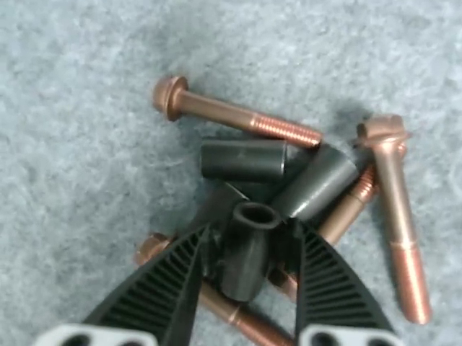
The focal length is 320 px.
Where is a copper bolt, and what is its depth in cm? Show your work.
Pixel: (382, 133)
Edges: (378, 116), (430, 316)
Span in the image = √((430 - 378)² + (316 - 116)²) = 207 px
Physical span ≈ 7.4 cm
Depth = focal length × physical span / span in the image = 320 × 7.4 / 207 = 11.4 cm
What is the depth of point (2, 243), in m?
0.155
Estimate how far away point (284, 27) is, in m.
0.146
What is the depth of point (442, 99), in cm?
13.0
